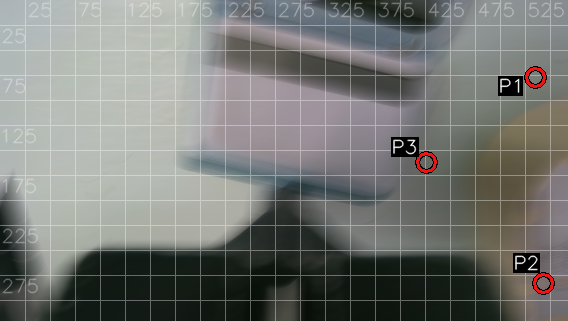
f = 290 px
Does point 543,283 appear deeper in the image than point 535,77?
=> yep
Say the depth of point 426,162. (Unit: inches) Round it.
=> 6
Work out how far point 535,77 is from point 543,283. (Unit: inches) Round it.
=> 4
